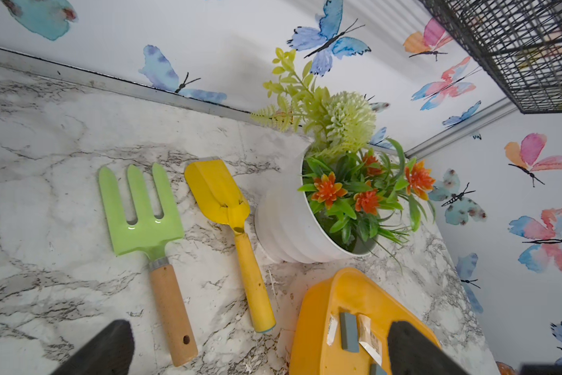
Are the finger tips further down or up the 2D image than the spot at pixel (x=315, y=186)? Down
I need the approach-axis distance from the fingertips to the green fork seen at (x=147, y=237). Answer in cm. Approximately 15.5 cm
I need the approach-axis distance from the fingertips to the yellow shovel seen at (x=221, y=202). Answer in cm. Approximately 20.6 cm
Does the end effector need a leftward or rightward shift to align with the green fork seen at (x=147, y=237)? Left
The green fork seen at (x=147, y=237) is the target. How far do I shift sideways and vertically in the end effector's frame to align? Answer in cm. Left: 11.3 cm / down: 8.3 cm
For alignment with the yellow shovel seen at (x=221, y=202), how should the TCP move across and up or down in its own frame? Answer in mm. Left: 43 mm / down: 76 mm
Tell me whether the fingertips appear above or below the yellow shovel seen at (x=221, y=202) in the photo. Below
